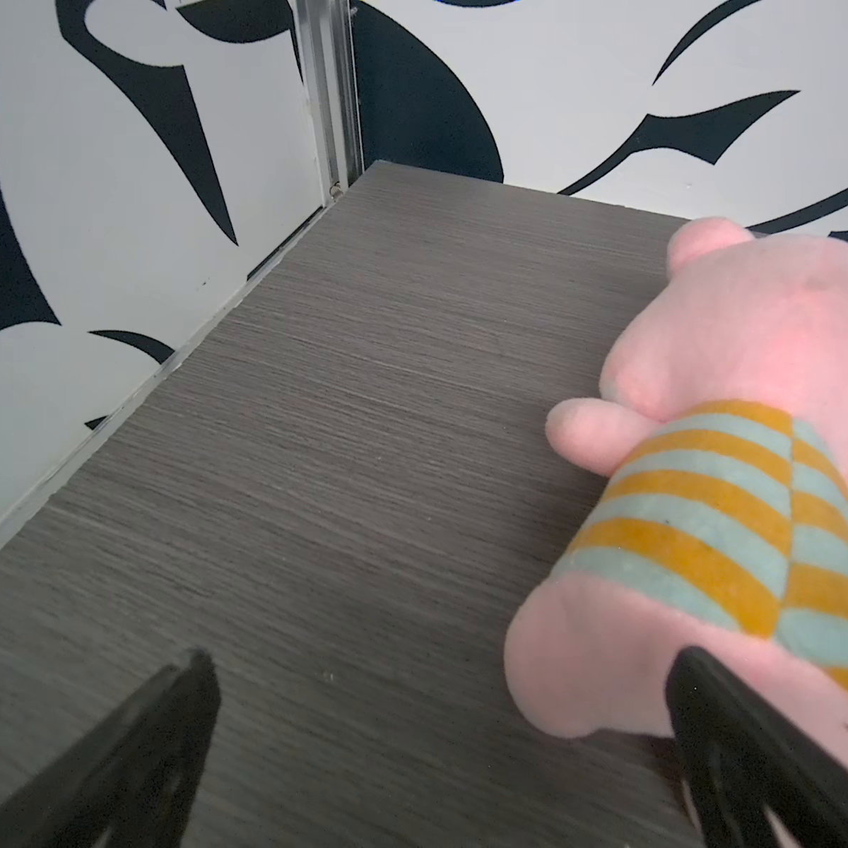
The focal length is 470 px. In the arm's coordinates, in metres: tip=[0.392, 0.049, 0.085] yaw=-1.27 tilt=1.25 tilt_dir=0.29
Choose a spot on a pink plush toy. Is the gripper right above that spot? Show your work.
Pink plush toy: at (767, 422)
Where the gripper would land: (420, 759)
Gap right in the picture ≈ 0.099 m
Gap up in the picture ≈ 0.065 m
Picture right, in the arm's axes = (cos(yaw), sin(yaw)) = (cos(-1.27), sin(-1.27)) = (0.296, -0.955)
Picture up, in the arm's axes = (-sin(yaw), cos(yaw)) = (0.955, 0.296)
Move = gap right × picture right + gap up × picture up = 0.099 × (0.296, -0.955) + 0.065 × (0.955, 0.296) = (0.091, -0.075) m
Target = tip + move = (0.392, 0.049) + (0.091, -0.075) = (0.483, -0.026) m
Distance to move = √(0.091² + (-0.075)²) = 0.118 m
Lined up (within 0.02 m)? 0.118 ≥ 0.02, so no
